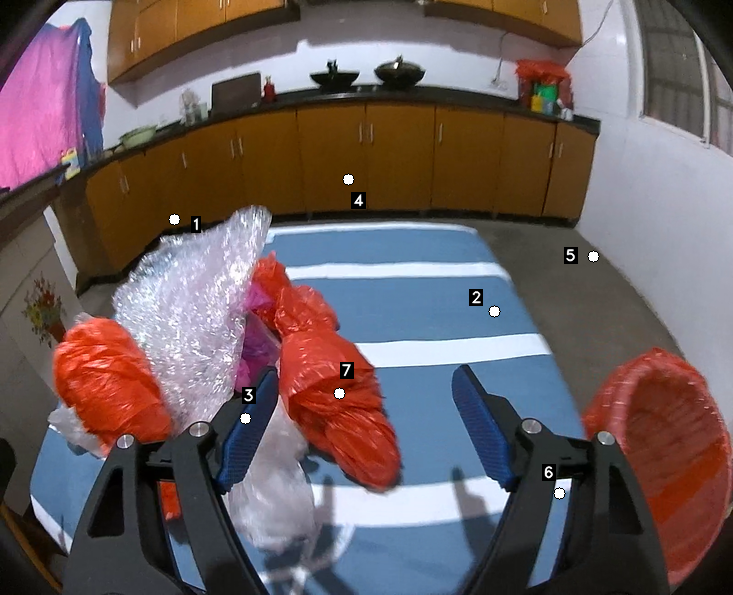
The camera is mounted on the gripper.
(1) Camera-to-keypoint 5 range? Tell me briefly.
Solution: Depth: 135.5 cm.
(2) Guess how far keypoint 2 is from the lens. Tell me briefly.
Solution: It's about 28.3 cm away.
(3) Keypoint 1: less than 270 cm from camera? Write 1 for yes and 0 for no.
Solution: 1
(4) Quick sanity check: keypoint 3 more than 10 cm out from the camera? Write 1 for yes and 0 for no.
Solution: 0
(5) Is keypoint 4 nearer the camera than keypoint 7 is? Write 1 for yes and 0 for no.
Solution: 0
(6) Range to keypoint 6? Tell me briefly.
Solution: I'd estimate 12.7 cm.
